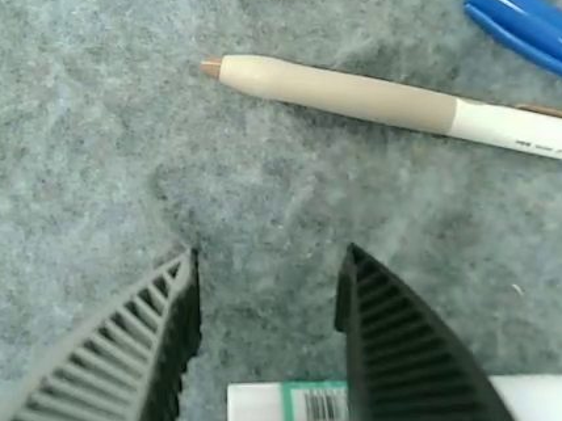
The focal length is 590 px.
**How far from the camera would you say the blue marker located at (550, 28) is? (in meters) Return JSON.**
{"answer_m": 0.168}

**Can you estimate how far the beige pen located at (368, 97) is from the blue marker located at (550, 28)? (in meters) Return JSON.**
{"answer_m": 0.055}

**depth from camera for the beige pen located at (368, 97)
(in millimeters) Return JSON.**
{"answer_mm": 163}

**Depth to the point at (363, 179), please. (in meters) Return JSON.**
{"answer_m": 0.172}

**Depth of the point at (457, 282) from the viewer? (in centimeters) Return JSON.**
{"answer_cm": 16.9}

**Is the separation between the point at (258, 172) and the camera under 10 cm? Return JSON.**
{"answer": false}

